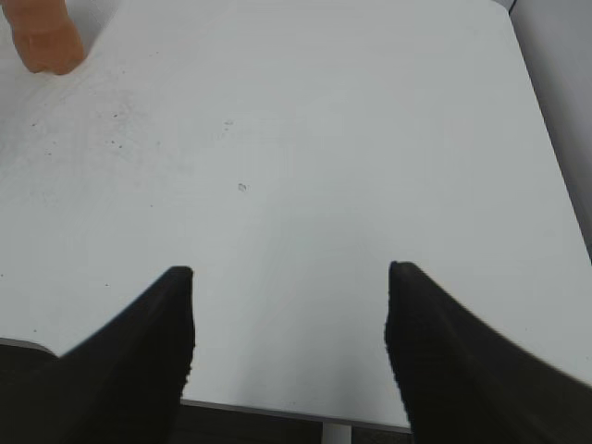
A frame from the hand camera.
What is the depth separation between the surface at (261,393) and the surface at (281,103), the farther of the two? (Unit: cm) Number only. 17.5
how far apart the surface at (281,103) and the surface at (251,289)
(Unit: cm) Number only. 22.0
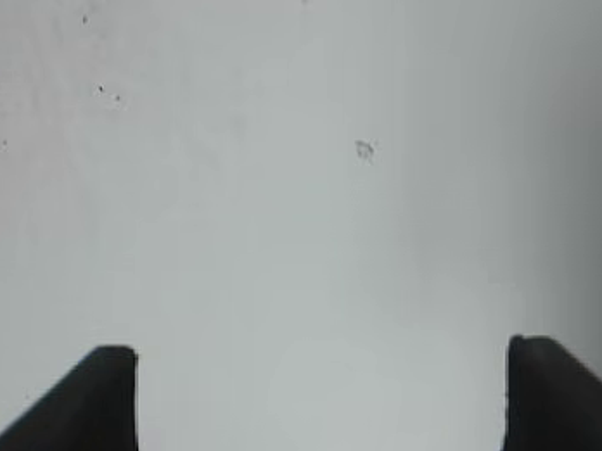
What is the depth separation between the surface at (525,384) and the surface at (305,88), the farther of the two? (Unit: cm) Number only. 28.9
how far apart the surface at (305,88) and the surface at (473,279)
(Unit: cm) Number only. 11.6
